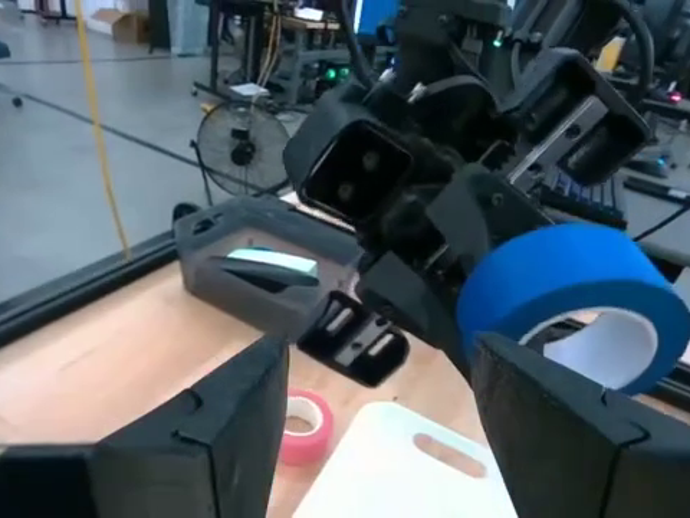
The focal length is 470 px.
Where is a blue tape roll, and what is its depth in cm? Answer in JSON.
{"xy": [571, 268], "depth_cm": 12.5}
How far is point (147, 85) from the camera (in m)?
4.57
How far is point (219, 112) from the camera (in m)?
2.52
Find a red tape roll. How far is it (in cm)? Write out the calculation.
Location: (304, 446)
Opposite edges: (302, 464), (313, 393)
Span in the image = √((313 − 302)² + (464 − 393)²) = 72 px
Physical span ≈ 6.1 cm
Depth = focal length × physical span ÷ span in the image = 470 × 6.1 ÷ 72 = 39.8 cm
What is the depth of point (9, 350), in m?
0.44
